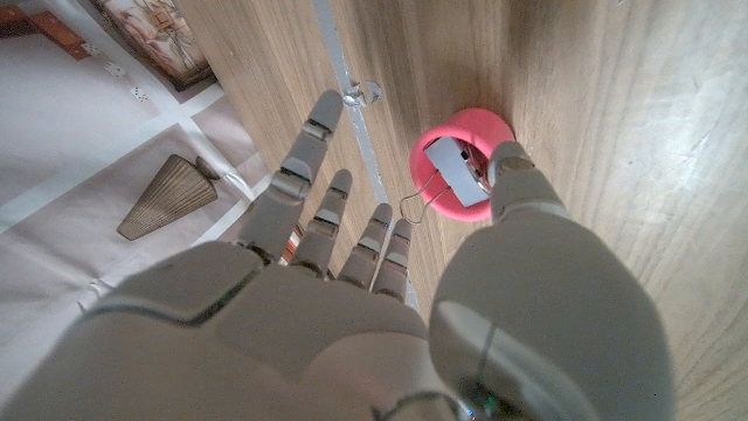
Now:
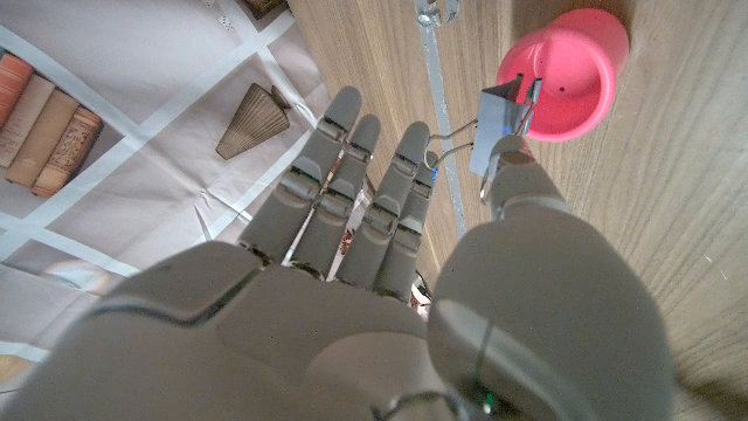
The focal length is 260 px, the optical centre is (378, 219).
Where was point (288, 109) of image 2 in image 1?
[215, 179]
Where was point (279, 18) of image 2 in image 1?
[206, 90]
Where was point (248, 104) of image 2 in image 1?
[165, 177]
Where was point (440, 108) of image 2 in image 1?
[375, 179]
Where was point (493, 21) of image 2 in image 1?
[413, 105]
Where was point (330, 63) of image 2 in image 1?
[263, 134]
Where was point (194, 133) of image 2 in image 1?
[86, 213]
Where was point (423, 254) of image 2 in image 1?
hidden
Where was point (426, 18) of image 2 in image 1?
[350, 98]
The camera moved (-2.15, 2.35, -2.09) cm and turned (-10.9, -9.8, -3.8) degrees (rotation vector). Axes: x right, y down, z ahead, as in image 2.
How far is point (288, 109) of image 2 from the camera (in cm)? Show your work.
Same point in image 1: (215, 179)
Lens distortion: small, but non-square pixels can throw off triangulation
Estimated depth ≈ 44.8 cm
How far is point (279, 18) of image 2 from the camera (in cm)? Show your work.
Same point in image 1: (206, 90)
Lens distortion: small, but non-square pixels can throw off triangulation
Estimated depth ≈ 39.3 cm
